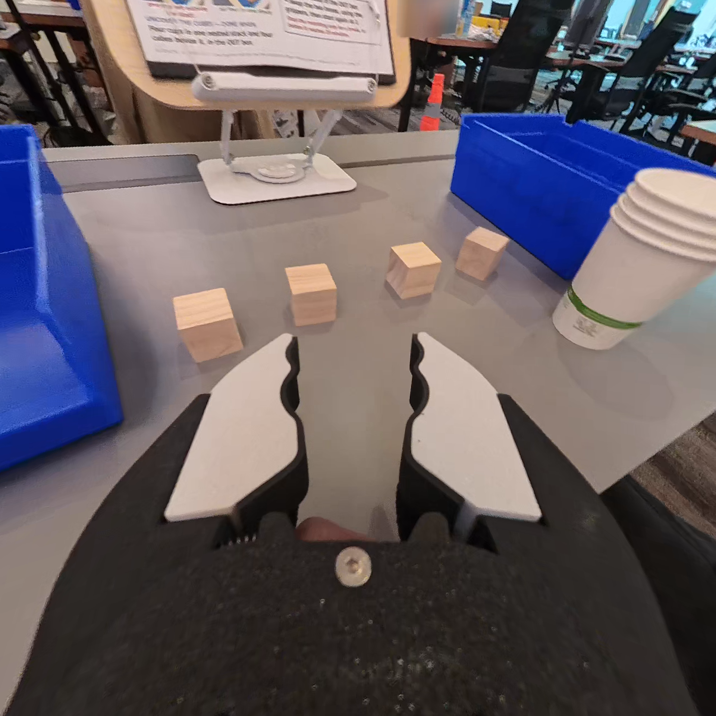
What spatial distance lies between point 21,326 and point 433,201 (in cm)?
51.9

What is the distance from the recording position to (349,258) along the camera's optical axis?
14.19 inches

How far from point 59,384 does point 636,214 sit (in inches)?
17.38

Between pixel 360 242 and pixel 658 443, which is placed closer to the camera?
pixel 658 443

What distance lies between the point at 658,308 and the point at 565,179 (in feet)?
0.573

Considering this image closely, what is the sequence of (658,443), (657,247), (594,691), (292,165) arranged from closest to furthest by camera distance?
1. (594,691)
2. (657,247)
3. (658,443)
4. (292,165)

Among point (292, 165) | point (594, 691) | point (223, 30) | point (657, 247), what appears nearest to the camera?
point (594, 691)

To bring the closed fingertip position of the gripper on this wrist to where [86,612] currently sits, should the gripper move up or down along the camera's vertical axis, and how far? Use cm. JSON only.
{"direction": "down", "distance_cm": 4.9}

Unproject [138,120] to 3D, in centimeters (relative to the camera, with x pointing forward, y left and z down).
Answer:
(122.9, 89.8, -97.1)

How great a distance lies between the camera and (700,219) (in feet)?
0.634

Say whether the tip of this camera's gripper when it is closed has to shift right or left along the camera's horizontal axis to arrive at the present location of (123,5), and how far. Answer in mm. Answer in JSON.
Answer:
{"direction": "left", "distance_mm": 213}

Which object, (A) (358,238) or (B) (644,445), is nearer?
(B) (644,445)

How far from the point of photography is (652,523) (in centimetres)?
34.5

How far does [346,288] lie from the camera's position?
324mm

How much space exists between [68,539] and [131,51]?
0.412m

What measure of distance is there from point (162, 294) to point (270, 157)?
1.271ft

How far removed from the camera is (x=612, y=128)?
11.994 feet

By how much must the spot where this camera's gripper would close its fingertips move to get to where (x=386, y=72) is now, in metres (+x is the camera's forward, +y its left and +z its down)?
(0.242, -0.038, -0.357)

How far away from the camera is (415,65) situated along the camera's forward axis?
92.93 inches

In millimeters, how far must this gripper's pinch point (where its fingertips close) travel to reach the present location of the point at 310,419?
102

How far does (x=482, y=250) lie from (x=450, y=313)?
0.282 ft

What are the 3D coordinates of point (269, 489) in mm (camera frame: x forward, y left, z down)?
(65, 19, 29)

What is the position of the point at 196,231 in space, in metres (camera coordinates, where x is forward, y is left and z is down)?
(0.371, 0.199, -0.156)

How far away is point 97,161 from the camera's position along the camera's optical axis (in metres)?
0.470

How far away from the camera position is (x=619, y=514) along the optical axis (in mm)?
347

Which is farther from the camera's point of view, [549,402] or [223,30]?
[223,30]

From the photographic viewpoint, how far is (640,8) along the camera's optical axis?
3164 mm
